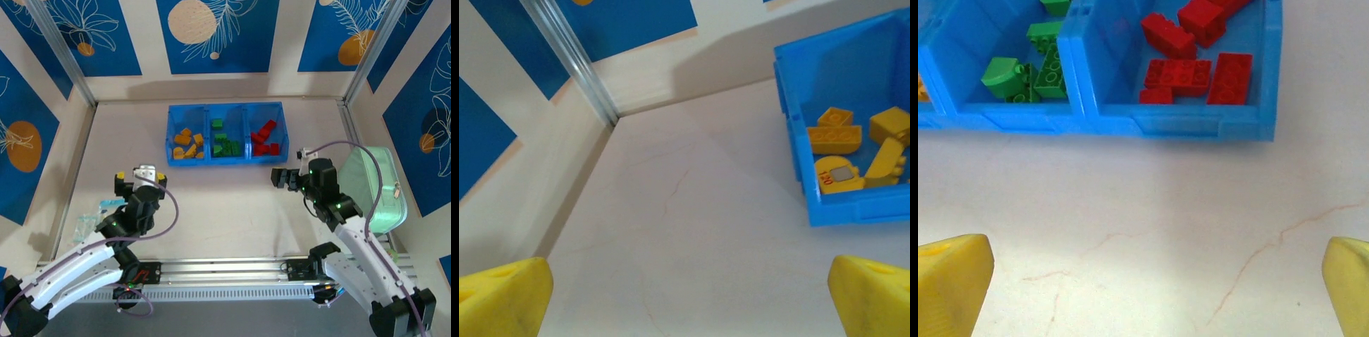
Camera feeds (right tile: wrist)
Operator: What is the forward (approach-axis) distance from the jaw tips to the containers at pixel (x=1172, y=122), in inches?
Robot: about 7.1 inches
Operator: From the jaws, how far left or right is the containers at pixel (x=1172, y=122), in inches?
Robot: right: 0.5 inches
